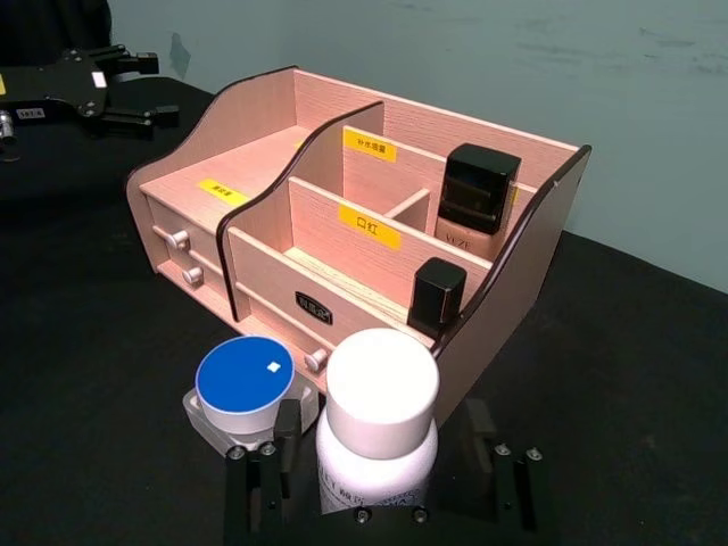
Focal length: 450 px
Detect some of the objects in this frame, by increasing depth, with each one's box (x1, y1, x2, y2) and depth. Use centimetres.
blue lid jar: [196, 336, 295, 433], 23.9 cm
pink wooden desktop organizer: [127, 67, 590, 423], 32.3 cm

